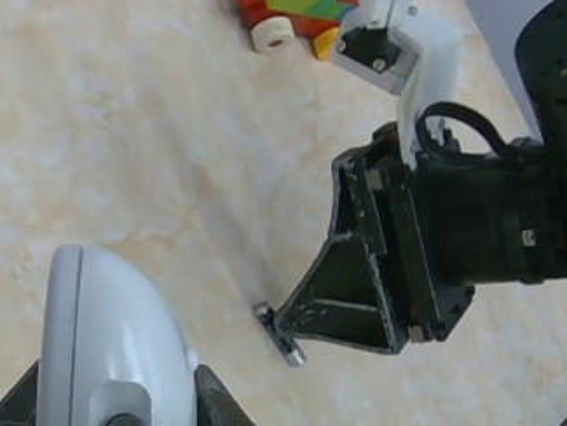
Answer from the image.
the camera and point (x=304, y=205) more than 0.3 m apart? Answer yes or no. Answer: yes
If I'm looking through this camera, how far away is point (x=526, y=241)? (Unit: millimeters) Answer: 346 mm
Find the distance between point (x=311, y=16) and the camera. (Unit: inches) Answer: 21.7 in
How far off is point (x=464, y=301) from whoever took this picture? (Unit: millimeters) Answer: 398 mm
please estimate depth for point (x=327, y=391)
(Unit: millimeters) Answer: 468 mm
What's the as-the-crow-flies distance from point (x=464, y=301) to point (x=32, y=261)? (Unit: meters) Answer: 0.215 m
